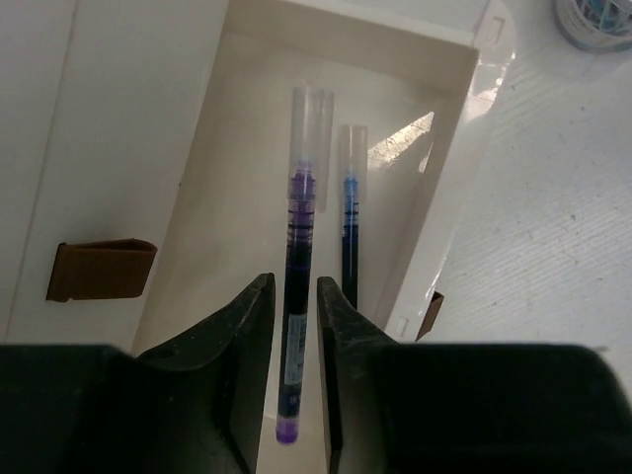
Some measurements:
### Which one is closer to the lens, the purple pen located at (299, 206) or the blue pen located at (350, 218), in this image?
the purple pen

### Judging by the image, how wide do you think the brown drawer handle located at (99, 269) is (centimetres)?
2.1 centimetres

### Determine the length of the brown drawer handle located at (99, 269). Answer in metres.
0.035 metres

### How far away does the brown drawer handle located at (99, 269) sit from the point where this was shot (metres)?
0.133 metres

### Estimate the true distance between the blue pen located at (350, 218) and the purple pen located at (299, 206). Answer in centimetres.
9.0 centimetres

